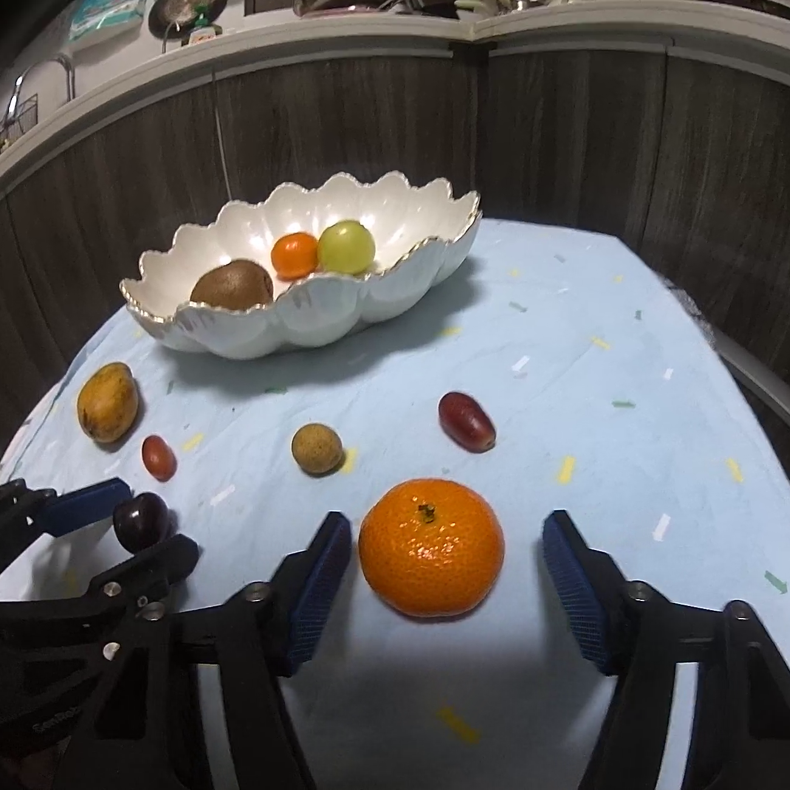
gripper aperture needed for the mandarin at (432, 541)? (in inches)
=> 1.8
